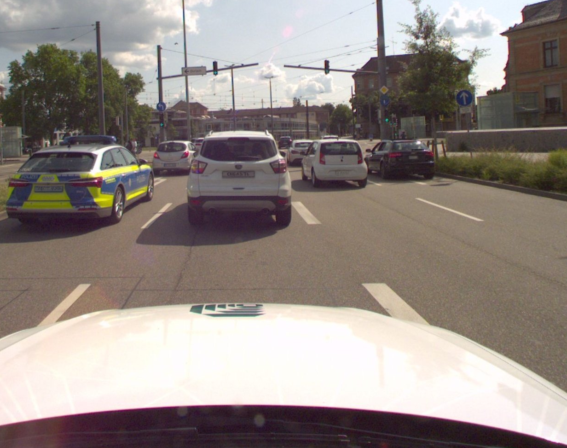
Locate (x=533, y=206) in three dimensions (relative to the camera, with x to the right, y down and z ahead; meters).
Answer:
(5.04, -0.44, 10.15)

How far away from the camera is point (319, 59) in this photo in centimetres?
2698

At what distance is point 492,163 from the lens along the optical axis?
49.8 feet

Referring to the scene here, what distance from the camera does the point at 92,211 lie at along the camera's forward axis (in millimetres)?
6973

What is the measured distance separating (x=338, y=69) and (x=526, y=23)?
28.5 metres

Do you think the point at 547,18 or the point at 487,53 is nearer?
the point at 487,53

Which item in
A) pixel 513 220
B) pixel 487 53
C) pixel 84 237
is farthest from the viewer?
pixel 487 53

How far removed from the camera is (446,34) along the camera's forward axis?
18.4 meters

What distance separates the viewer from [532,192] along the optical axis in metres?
12.3

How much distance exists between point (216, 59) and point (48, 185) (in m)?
21.2

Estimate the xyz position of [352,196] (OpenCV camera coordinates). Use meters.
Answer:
(1.66, -0.72, 11.72)

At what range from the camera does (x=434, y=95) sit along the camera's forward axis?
61.6 feet

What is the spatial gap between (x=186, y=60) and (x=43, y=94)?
52.1m

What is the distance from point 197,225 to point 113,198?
173cm

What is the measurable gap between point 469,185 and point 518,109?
91.5 feet

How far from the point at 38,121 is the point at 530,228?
3020 inches

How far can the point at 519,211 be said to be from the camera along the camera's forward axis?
9618 millimetres

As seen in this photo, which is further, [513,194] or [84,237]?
[513,194]

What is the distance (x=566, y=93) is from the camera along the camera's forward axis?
4286 cm

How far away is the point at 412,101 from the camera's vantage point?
65.1ft

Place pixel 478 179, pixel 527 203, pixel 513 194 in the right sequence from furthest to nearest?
pixel 478 179 → pixel 513 194 → pixel 527 203

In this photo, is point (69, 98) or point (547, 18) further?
point (69, 98)

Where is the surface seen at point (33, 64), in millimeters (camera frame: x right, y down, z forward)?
(-43602, -26739, 68980)
